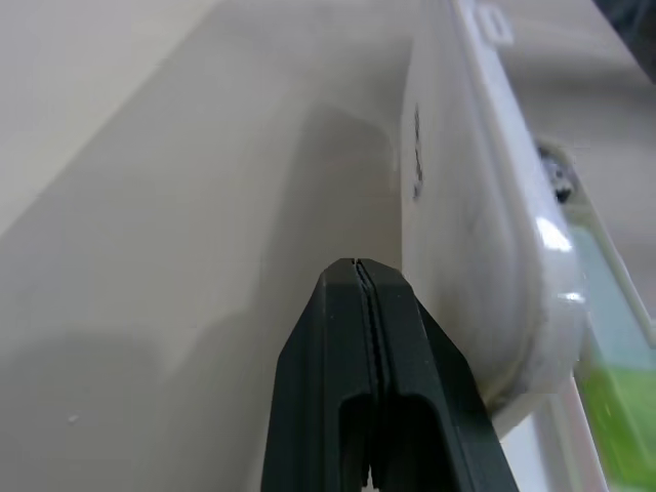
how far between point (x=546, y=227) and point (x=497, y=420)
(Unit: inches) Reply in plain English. The distance of point (x=546, y=227) from point (x=497, y=420) is about 1.4 inches.
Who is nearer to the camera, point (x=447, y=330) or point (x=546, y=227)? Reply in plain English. When point (x=447, y=330) and point (x=546, y=227) are compared by distance to the camera, the closer is point (x=546, y=227).
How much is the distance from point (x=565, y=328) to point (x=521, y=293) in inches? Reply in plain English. The actual distance between point (x=565, y=328) and point (x=521, y=293) is close to 0.3 inches.
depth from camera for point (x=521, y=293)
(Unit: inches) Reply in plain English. Point (x=521, y=293) has a depth from the camera of 2.5 inches.
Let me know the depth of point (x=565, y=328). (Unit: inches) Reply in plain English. The distance between the camera and point (x=565, y=328) comes out to 2.4 inches.
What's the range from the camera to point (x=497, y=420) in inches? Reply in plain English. In camera coordinates, point (x=497, y=420) has a depth of 2.8 inches.
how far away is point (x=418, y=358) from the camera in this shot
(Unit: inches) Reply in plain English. Looking through the camera, point (x=418, y=358) is about 2.5 inches away.
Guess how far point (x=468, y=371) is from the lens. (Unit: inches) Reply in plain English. Point (x=468, y=371) sits 2.6 inches from the camera.
